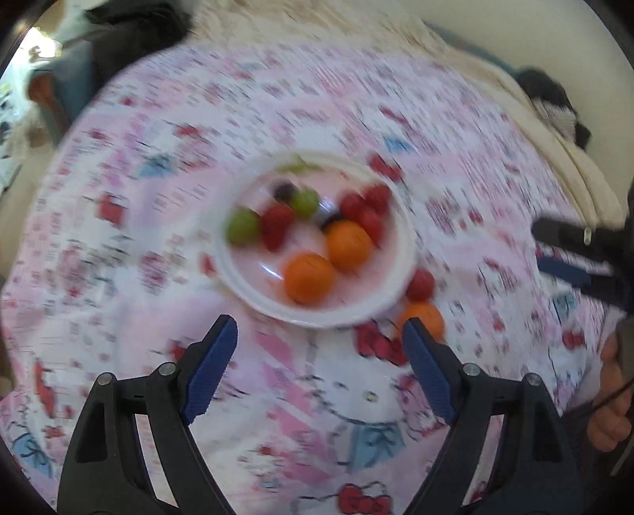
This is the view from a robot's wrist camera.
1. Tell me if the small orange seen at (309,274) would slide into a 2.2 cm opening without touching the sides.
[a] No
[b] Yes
[a] No
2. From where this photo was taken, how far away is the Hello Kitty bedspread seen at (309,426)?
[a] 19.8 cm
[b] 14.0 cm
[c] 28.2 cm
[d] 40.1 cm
[b] 14.0 cm
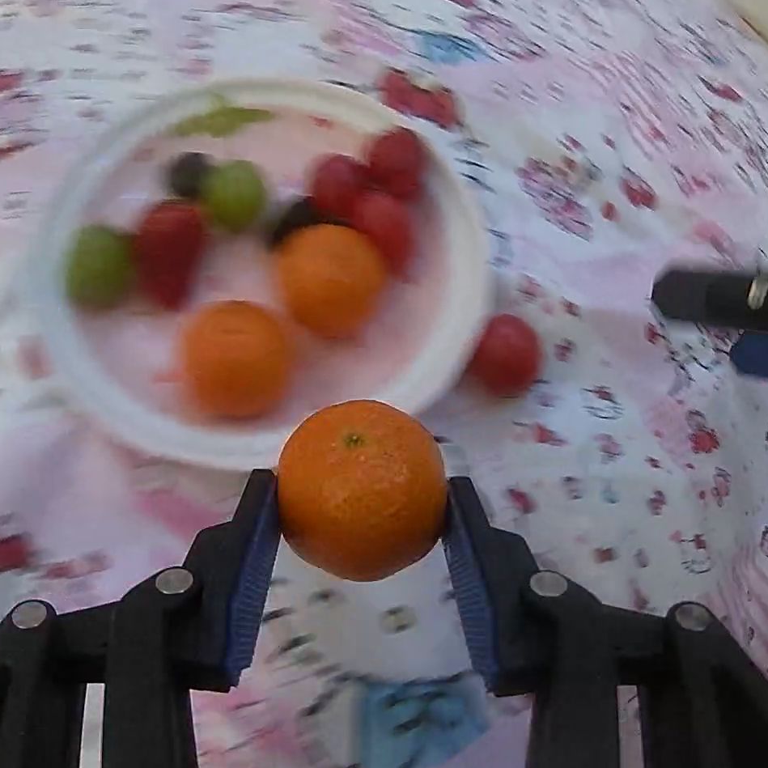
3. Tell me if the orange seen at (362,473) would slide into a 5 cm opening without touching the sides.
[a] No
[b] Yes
[b] Yes
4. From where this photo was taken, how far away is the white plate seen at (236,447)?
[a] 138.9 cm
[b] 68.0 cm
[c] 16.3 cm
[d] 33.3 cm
[c] 16.3 cm
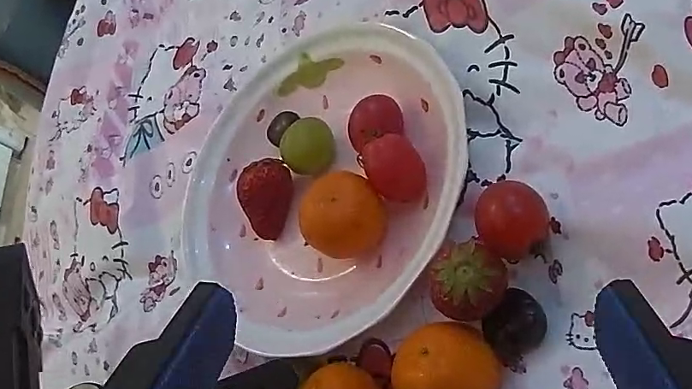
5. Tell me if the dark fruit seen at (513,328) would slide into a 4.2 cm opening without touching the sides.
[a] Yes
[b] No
[a] Yes
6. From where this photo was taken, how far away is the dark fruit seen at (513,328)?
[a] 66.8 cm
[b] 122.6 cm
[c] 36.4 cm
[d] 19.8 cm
[d] 19.8 cm
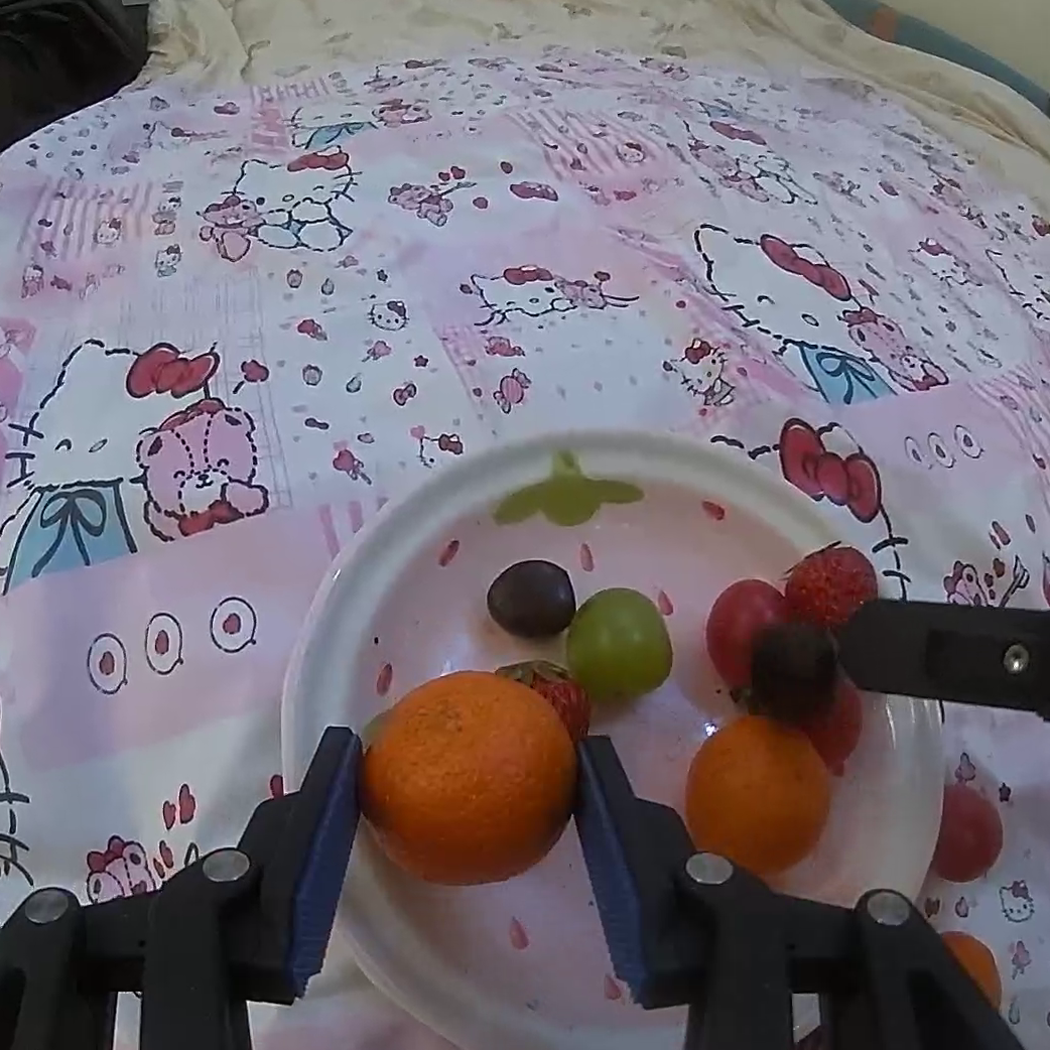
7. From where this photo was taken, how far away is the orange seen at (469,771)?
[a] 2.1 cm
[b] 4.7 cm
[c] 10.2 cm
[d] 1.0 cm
[c] 10.2 cm
